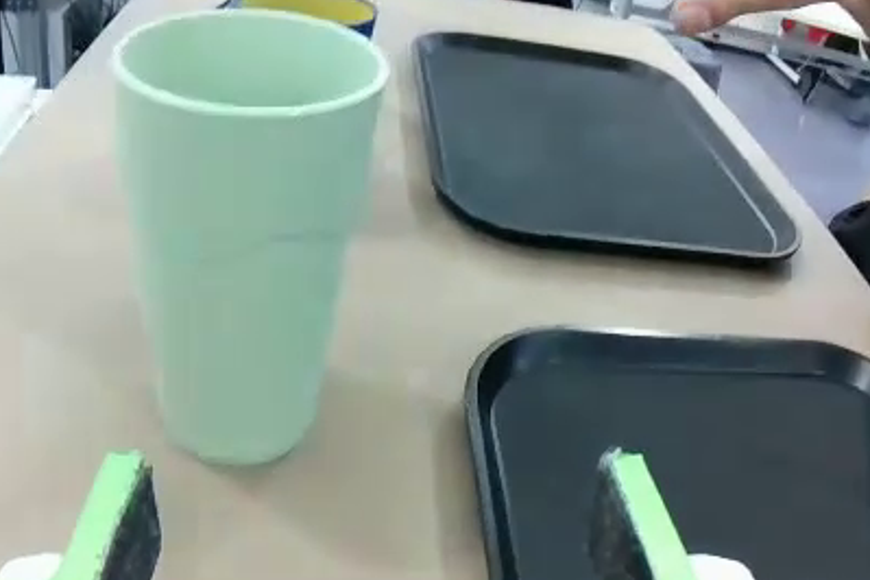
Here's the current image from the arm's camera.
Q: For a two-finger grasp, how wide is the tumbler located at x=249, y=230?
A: approx. 7.1 cm
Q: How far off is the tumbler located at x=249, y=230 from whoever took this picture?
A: approx. 23.0 cm
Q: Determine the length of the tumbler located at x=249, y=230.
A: approx. 17.1 cm
